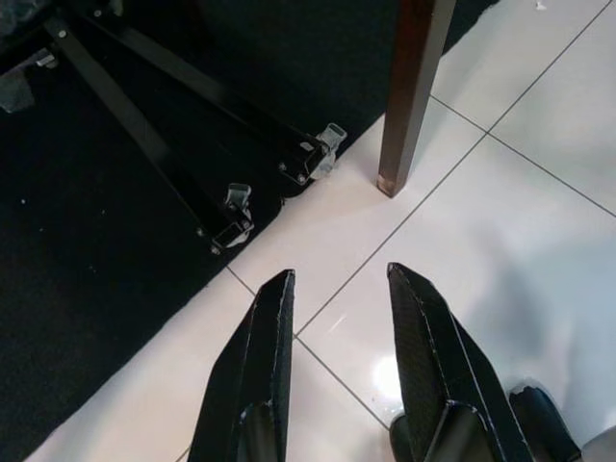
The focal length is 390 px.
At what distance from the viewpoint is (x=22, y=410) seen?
684mm

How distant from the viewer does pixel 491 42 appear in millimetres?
862

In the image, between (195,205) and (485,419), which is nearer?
(485,419)

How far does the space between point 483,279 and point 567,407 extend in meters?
0.233

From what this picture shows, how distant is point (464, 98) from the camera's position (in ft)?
2.688

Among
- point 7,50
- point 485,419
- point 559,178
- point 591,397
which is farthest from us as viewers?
point 7,50

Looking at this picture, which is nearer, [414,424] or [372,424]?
[414,424]

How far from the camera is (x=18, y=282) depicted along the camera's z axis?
30.10 inches

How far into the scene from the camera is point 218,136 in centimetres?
81.7

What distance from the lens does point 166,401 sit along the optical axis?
67.3cm

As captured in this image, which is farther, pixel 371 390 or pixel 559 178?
pixel 559 178

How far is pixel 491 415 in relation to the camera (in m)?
0.064

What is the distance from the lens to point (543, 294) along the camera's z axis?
672mm

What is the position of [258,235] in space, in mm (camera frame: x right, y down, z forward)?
(-99, 5, 760)

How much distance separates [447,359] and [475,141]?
2.638 ft

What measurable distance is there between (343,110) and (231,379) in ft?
2.649

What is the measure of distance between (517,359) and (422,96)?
1.496 feet

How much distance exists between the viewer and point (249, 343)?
0.260ft

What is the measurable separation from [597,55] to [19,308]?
1296 millimetres

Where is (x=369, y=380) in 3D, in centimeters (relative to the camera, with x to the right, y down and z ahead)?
(10.1, 24.8, 65.0)

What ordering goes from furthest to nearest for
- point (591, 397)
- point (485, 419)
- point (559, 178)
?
point (559, 178) → point (591, 397) → point (485, 419)

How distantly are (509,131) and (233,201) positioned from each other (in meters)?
0.572

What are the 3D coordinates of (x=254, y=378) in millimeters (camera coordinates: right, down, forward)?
(-10, 27, 71)
